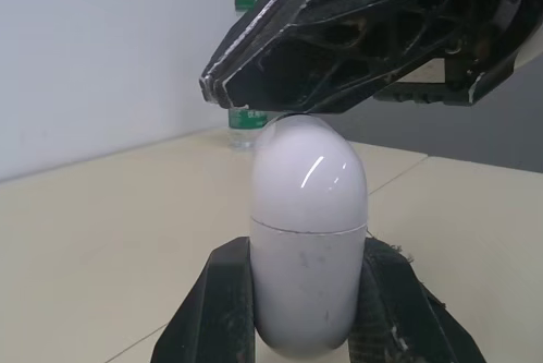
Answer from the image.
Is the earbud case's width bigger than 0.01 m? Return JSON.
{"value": true}
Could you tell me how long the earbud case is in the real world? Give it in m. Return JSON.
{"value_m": 0.044}
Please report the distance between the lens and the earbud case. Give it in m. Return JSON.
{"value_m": 0.069}
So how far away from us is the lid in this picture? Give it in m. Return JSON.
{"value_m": 0.070}
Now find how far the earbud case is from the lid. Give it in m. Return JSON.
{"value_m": 0.008}
